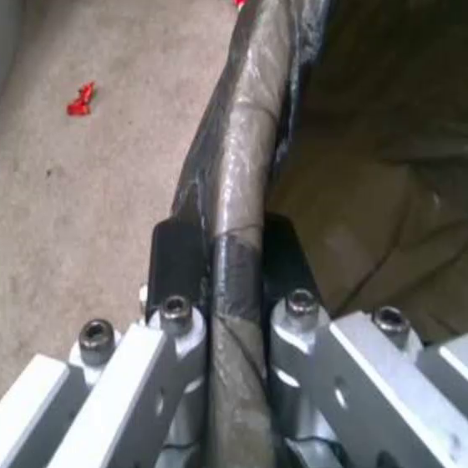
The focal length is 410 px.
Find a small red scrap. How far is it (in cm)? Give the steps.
Position in the image: (79, 107)
Edges: (77, 115), (84, 84)
Size in pixels = √((84 − 77)² + (115 − 84)²) = 32 px
Real size ≈ 6.3 cm
Distance from the camera = focal length × real size ÷ size in pixels = 410 × 6.3 ÷ 32 = 80.7 cm
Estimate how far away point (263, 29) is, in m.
0.125
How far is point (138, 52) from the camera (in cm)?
91.8
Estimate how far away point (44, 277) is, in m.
0.607
